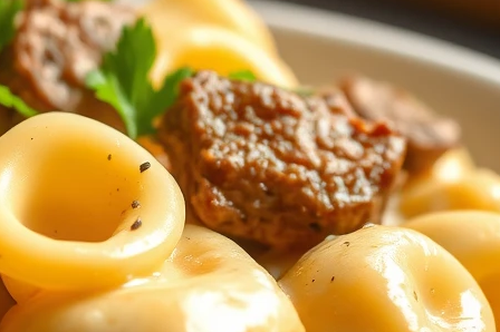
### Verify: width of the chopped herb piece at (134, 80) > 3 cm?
no

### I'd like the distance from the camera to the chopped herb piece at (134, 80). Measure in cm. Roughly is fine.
I'd say 30 cm.

